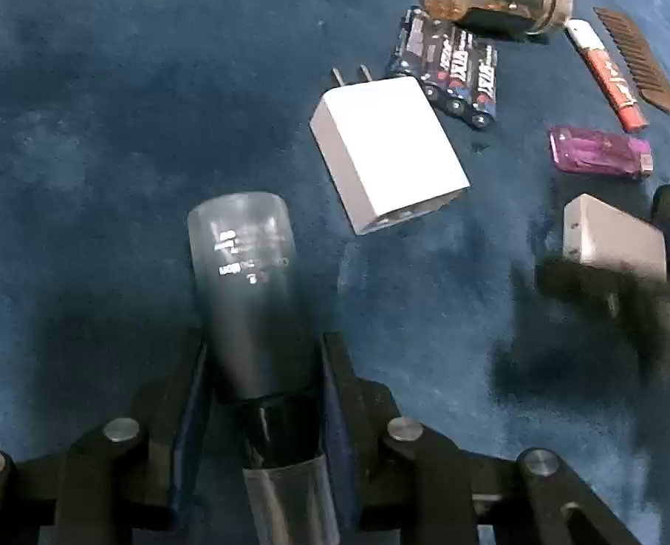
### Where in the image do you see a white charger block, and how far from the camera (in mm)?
[387, 156], 145 mm

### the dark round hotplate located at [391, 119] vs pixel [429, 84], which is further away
No dark round hotplate visible.

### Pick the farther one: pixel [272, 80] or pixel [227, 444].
pixel [272, 80]

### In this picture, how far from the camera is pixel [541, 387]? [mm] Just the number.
165

